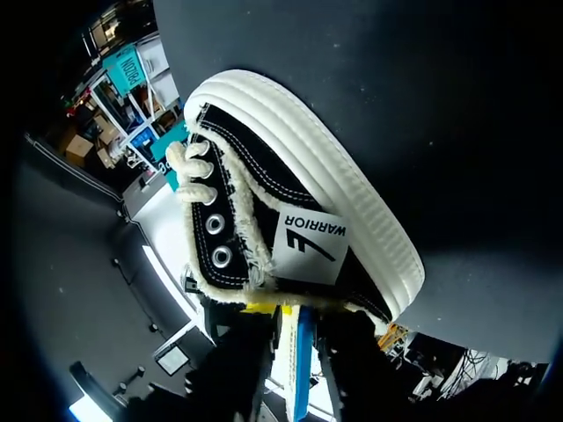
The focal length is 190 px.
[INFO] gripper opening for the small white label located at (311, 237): 4 cm
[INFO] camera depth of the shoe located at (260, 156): 9 cm
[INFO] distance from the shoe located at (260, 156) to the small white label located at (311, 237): 5 cm
